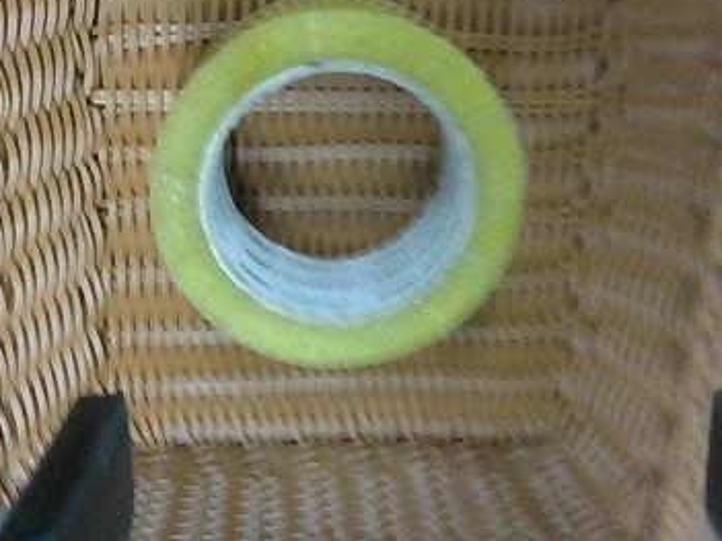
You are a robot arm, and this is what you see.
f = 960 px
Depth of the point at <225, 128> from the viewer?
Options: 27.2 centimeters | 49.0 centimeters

27.2 centimeters

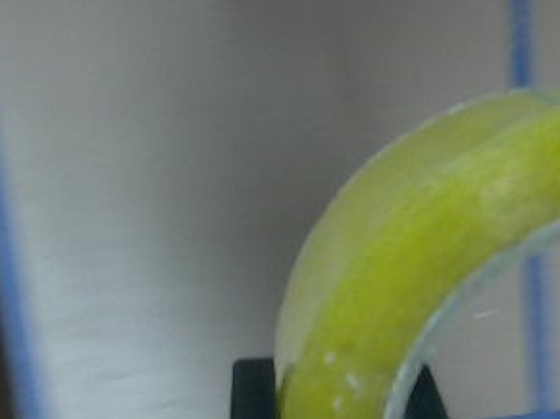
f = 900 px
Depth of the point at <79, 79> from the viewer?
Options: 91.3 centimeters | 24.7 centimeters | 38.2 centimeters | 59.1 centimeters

38.2 centimeters

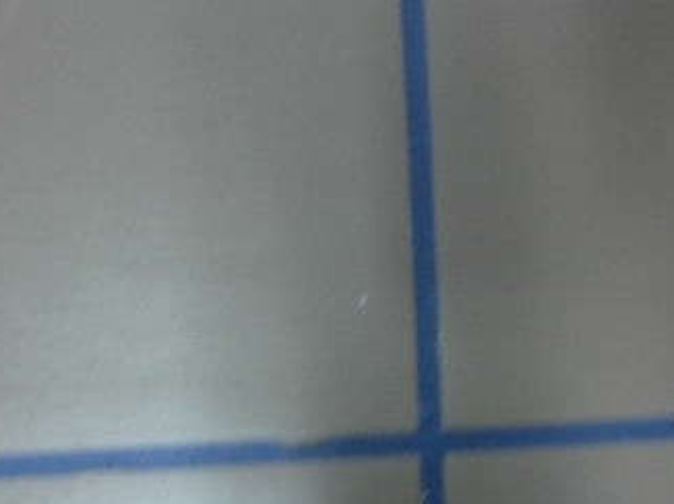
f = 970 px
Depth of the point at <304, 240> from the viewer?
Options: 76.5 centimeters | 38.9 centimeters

38.9 centimeters

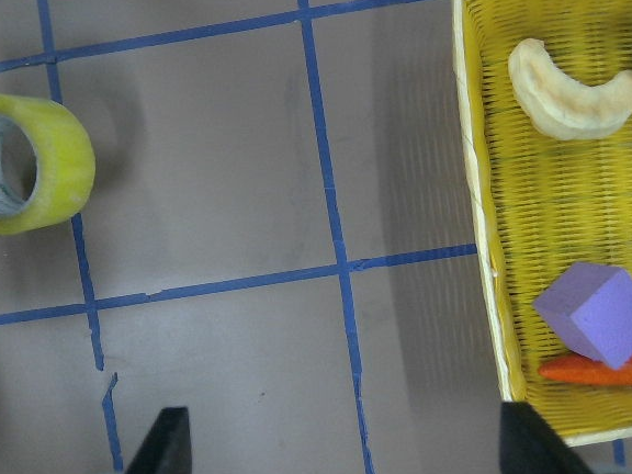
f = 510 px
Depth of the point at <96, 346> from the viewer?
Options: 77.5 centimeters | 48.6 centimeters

48.6 centimeters

